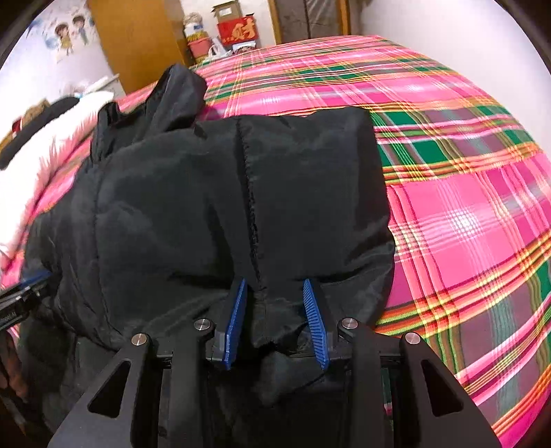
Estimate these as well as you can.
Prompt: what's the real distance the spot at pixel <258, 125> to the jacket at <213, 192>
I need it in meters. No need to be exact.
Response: 0.05

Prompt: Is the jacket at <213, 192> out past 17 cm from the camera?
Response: No

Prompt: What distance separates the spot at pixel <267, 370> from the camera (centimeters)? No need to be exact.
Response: 9

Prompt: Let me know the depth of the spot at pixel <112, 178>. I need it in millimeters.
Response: 115

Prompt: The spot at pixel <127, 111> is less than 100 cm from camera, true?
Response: Yes

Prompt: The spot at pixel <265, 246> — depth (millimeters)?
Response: 117

